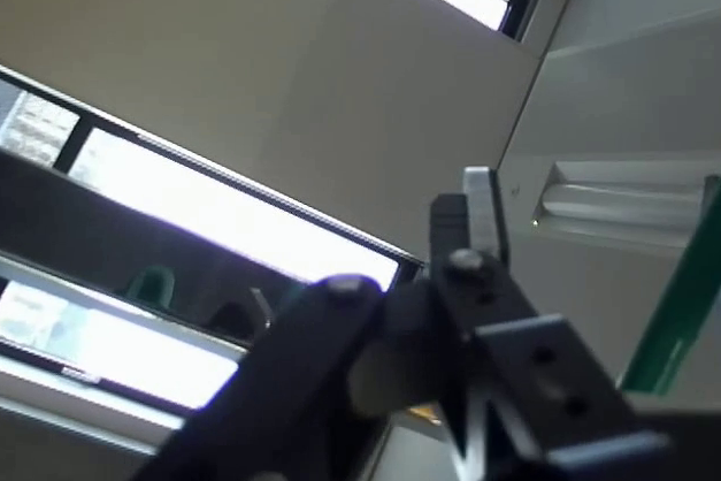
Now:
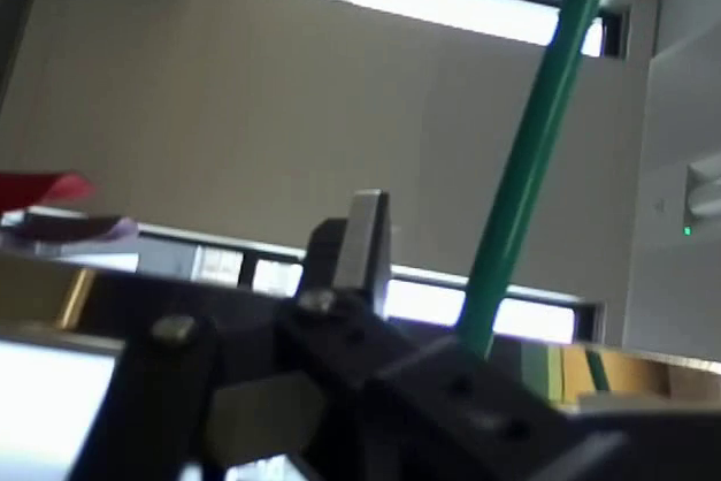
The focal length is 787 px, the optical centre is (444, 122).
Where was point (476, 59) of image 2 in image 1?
out of view
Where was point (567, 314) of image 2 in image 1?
[389, 267]
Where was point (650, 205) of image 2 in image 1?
[504, 190]
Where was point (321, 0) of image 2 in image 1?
out of view
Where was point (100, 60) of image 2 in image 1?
out of view
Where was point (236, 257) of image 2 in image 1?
[70, 117]
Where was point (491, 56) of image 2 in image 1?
out of view
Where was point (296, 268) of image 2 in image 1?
[131, 148]
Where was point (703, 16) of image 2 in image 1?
[603, 27]
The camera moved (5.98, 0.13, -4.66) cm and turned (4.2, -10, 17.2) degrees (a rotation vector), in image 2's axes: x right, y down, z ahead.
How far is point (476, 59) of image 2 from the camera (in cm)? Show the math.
In image 1: out of view, so can't triangulate
Depth: about 367.3 cm
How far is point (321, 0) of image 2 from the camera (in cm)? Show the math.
In image 1: out of view, so can't triangulate
Depth: about 362.8 cm
